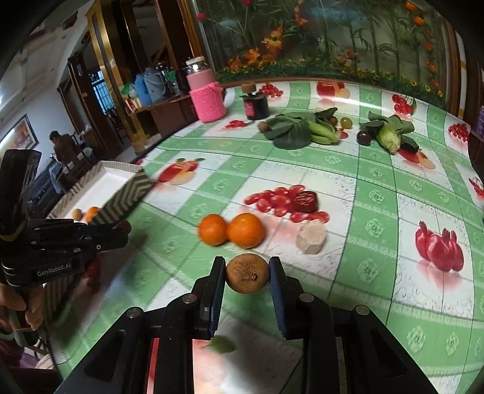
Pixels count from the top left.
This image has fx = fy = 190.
will need to grip the brown round fruit @ (247, 271), how wide is it
2.6 centimeters.

Please give distance of the brown round fruit @ (247, 271) from the beige rough chunk @ (311, 235).
[a] 3.5 centimeters
[b] 7.1 centimeters
[b] 7.1 centimeters

So how far away from us is the brown round fruit @ (247, 271) in this picture?
[a] 5.5 centimeters
[b] 10.7 centimeters
[c] 2.8 centimeters
[b] 10.7 centimeters

